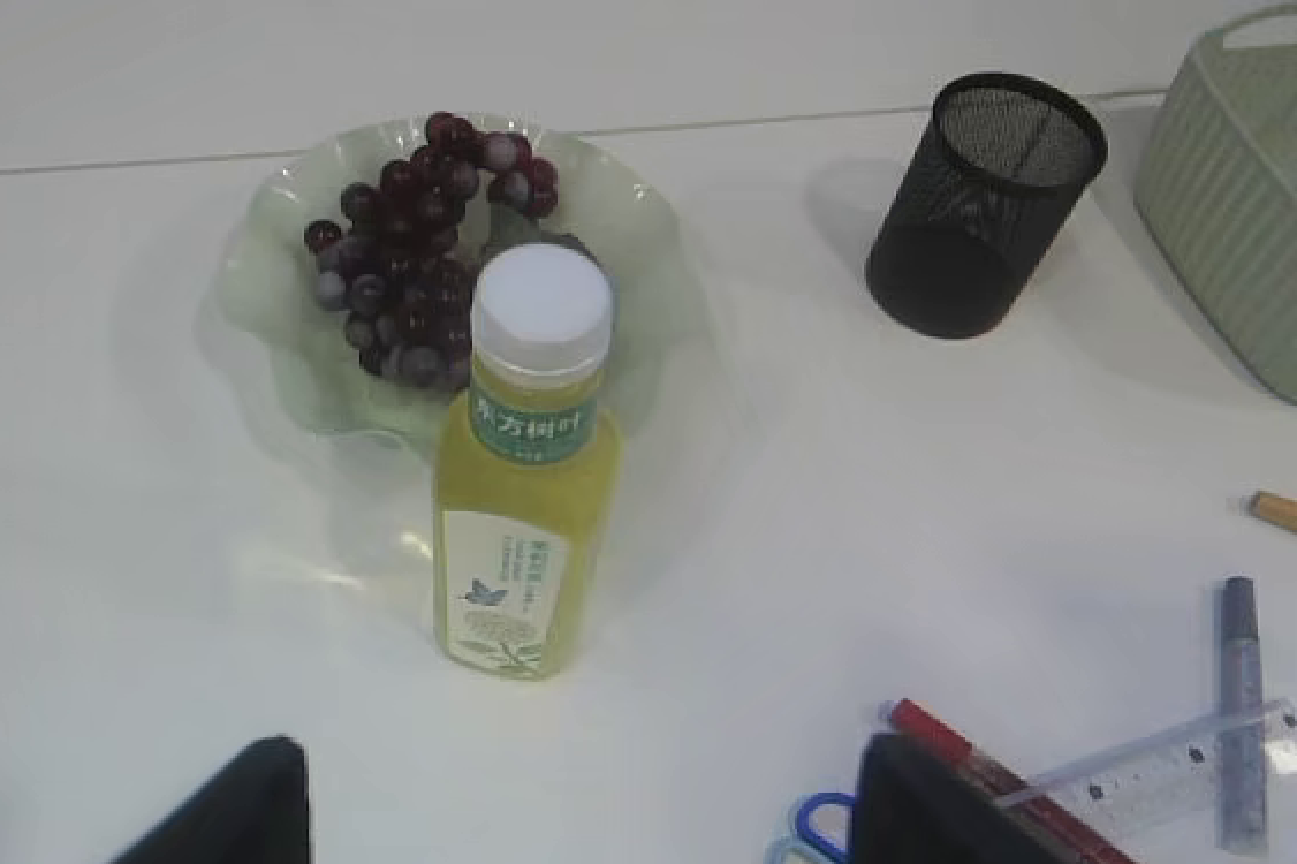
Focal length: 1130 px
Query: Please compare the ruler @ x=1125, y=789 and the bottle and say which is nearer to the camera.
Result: bottle
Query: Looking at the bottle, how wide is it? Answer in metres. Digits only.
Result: 0.059
